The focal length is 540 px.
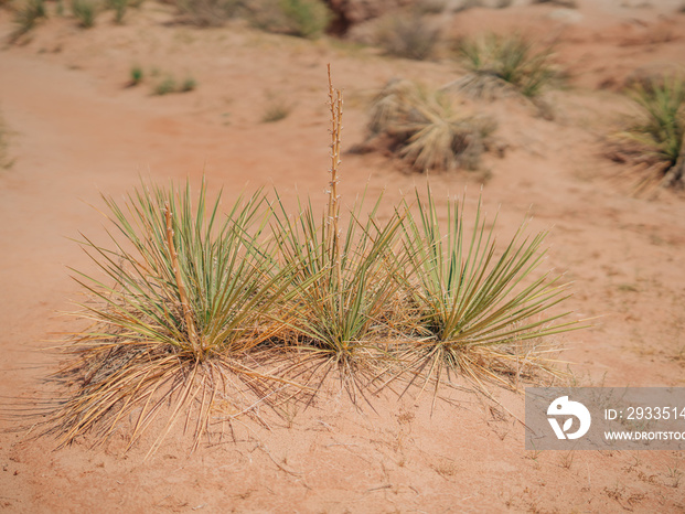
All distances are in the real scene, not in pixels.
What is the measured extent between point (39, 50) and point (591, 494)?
14869mm

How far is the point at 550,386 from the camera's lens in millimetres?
3163

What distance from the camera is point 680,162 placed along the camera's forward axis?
6.83m

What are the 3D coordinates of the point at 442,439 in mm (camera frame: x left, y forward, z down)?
(-501, 2698, 911)

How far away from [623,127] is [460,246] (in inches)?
244

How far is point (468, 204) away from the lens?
6606 mm

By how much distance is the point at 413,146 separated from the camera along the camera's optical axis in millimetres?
7396

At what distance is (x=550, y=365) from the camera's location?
341 centimetres

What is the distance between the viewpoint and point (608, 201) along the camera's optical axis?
6661 millimetres

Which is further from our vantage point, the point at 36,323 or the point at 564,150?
the point at 564,150

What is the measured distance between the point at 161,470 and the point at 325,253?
4.34 feet

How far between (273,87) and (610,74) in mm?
7416

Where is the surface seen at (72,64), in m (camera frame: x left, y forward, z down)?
(6.15, 12.44, -4.38)

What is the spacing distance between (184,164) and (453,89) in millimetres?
4493

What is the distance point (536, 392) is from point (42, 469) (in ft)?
8.46

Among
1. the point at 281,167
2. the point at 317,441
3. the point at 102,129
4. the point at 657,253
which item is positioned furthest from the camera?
the point at 102,129

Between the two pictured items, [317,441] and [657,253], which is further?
[657,253]

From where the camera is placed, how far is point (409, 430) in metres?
2.71

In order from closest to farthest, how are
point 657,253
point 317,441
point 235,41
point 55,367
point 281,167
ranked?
1. point 317,441
2. point 55,367
3. point 657,253
4. point 281,167
5. point 235,41

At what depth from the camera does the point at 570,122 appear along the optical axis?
8.69 metres

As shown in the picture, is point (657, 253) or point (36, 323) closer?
point (36, 323)

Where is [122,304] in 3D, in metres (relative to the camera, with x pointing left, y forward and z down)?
(1.44, 3.57, 0.31)

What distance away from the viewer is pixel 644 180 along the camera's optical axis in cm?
699
